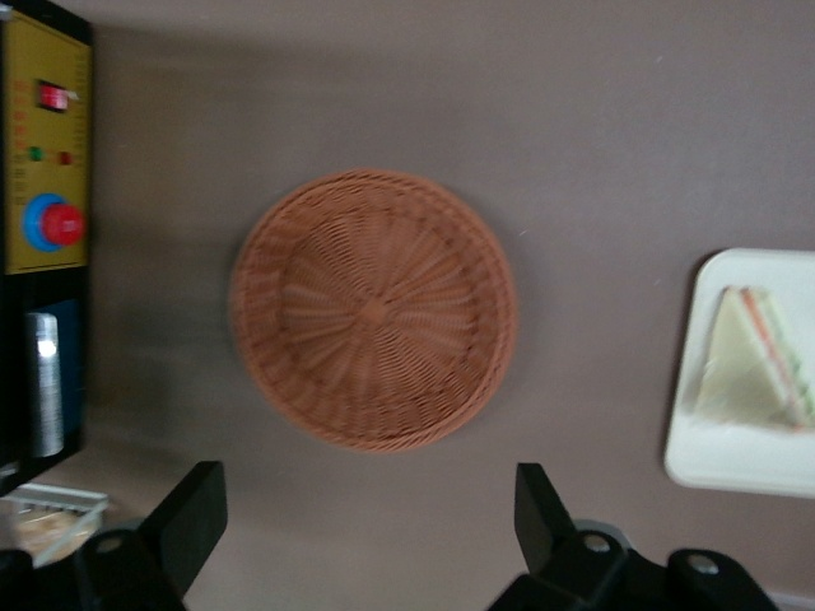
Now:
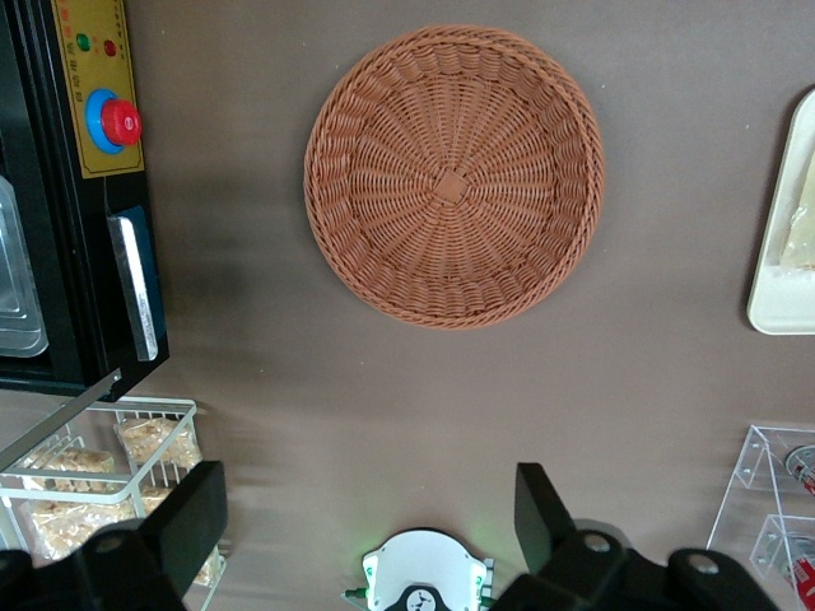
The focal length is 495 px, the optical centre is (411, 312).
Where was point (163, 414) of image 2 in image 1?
[67, 508]
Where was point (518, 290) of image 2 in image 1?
[434, 417]
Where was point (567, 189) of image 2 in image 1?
[484, 324]
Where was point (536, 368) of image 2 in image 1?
[455, 496]
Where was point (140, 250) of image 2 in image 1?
[61, 343]
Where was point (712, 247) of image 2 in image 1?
[629, 391]
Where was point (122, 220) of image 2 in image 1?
[40, 316]
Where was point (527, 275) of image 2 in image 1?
[445, 403]
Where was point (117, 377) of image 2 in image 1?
[12, 471]
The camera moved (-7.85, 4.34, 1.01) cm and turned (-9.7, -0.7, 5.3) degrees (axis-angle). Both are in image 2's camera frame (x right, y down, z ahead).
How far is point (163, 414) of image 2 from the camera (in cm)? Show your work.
Same point in image 1: (67, 508)
Lens distortion: small
Without the rotation = (67, 508) rotated by (9.7, 0.7, -5.3) degrees = (109, 443)
Parallax in x = 109 - 163 = -54 px
Pixels from centre = 109 - 411 = -302 px
Depth = (focal length × move right - pixels from centre × move ahead) / parallax = (495 × (-7.85) - (-302) × 1.01) / (-54) = (-3885.75 - (-305.02)) / (-54) = -3580.73 / (-54) = 66.3 cm
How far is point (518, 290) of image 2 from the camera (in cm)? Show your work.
Same point in image 1: (434, 417)
Lens distortion: small
Without the rotation = (434, 417) rotated by (9.7, 0.7, -5.3) degrees = (445, 329)
Parallax in x = 445 - 518 = -73 px
Pixels from centre = 445 - 411 = 34 px
Depth = (focal length × move right - pixels from centre × move ahead) / parallax = (495 × (-7.85) - 34 × 1.01) / (-73) = (-3885.75 - 34.34) / (-73) = -3920.09 / (-73) = 53.7 cm
